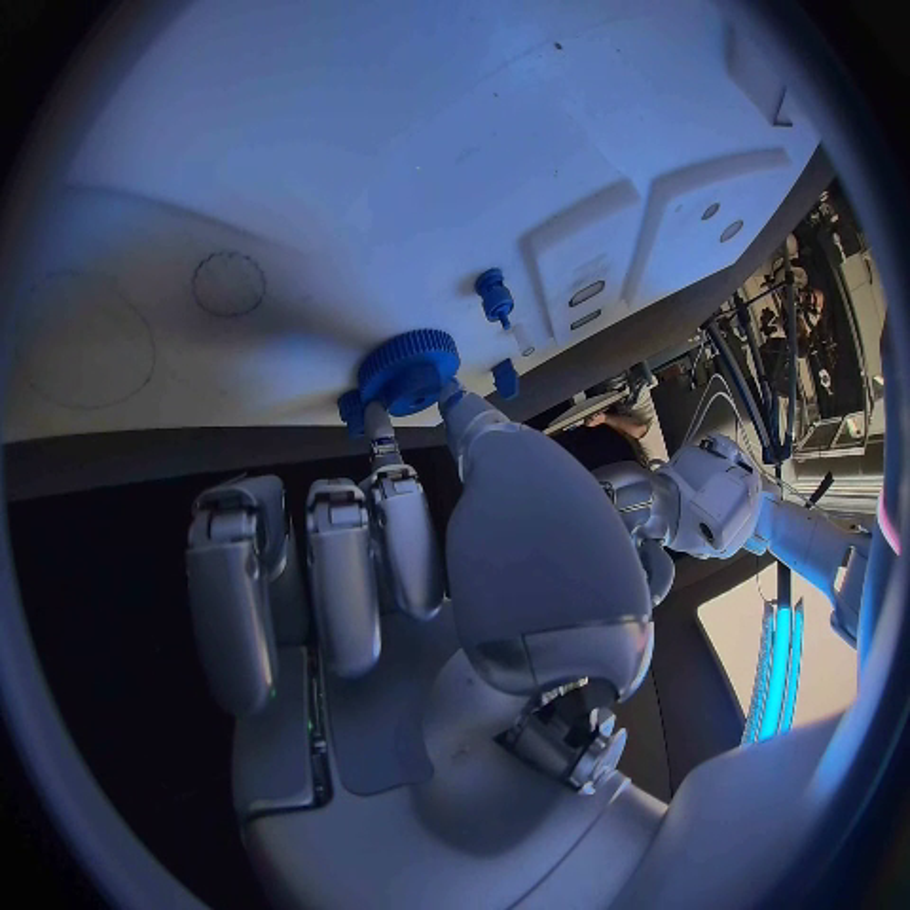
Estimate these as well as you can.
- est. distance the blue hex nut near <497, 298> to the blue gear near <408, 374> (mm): 55
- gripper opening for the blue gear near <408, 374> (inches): 2.2
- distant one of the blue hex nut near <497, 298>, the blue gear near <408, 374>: blue gear
